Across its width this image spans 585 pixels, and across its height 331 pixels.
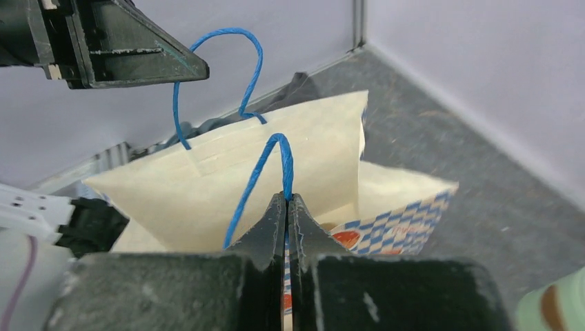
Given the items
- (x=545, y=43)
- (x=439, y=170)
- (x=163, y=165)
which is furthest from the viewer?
(x=439, y=170)

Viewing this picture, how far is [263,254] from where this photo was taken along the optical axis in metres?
0.075

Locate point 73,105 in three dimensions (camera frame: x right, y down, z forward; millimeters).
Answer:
(-488, -136, 662)

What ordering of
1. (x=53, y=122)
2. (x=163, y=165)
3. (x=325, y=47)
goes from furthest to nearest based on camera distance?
1. (x=325, y=47)
2. (x=53, y=122)
3. (x=163, y=165)

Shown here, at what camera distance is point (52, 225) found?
0.451 meters

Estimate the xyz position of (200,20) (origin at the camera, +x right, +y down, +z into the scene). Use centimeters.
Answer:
(-20.1, -32.4, 65.7)

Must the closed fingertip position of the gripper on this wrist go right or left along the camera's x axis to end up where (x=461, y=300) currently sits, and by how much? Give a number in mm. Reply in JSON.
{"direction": "right", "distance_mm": 19}

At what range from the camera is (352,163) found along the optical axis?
0.278m

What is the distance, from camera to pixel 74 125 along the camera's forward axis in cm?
69.4

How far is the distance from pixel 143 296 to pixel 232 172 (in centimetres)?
23.3

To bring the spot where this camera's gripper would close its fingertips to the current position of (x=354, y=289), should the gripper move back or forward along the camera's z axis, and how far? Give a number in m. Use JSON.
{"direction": "back", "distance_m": 0.118}

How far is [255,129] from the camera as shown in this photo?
25.5 cm

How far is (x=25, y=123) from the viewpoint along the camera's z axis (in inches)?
25.41

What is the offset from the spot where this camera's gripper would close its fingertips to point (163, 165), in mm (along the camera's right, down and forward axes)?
(-104, -17, 97)

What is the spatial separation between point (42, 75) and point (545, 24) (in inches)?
35.30

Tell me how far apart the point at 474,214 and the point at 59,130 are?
890 millimetres

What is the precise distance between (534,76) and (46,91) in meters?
0.926

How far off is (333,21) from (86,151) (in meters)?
0.734

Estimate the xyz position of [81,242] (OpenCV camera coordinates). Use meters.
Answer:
(-0.338, 0.122, 0.476)

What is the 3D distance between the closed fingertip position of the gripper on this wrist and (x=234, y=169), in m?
0.122

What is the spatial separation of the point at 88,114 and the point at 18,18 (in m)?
0.574

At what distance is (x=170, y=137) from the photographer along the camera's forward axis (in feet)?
2.737

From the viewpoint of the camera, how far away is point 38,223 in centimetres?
44.4

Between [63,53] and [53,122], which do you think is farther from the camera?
[53,122]

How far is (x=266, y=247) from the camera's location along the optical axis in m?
0.081

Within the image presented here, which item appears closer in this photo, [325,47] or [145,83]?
[145,83]

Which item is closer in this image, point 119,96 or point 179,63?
point 179,63
